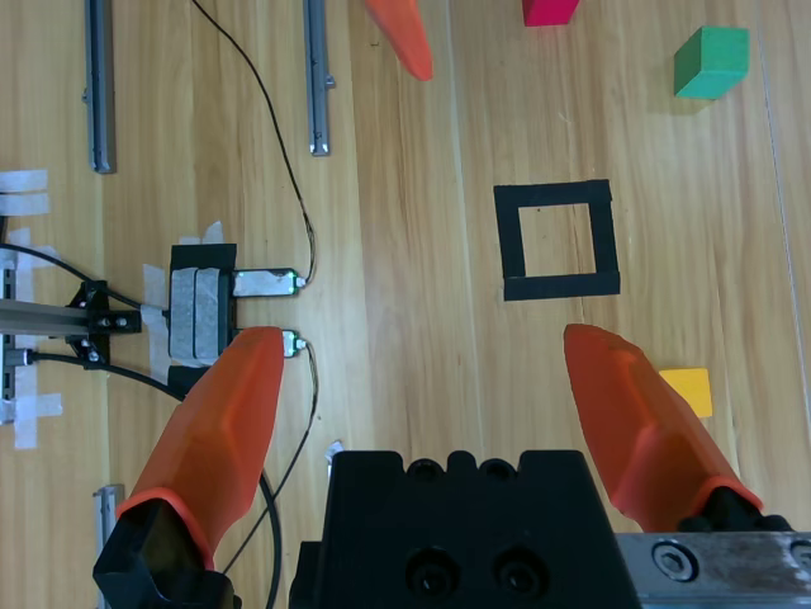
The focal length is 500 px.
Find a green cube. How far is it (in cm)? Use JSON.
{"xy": [714, 60], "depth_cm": 40.6}
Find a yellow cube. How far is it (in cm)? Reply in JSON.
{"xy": [691, 381], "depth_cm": 38.6}
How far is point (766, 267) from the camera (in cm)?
43.6
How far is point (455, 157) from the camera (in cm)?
43.9
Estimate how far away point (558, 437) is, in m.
0.42
